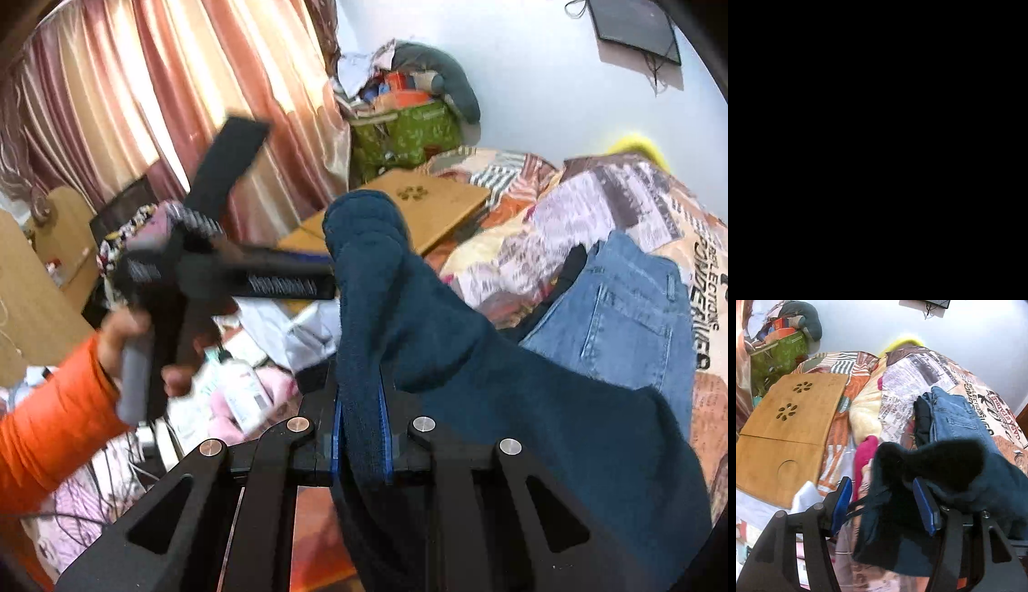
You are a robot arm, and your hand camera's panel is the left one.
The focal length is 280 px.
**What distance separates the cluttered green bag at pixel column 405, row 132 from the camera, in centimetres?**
112.8

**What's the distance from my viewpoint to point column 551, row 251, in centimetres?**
35.6

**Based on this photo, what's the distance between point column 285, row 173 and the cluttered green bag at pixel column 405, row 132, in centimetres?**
63.2

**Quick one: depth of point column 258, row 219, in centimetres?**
129.2

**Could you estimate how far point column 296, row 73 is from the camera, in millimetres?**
1121

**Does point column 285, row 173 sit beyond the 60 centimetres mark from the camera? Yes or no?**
Yes

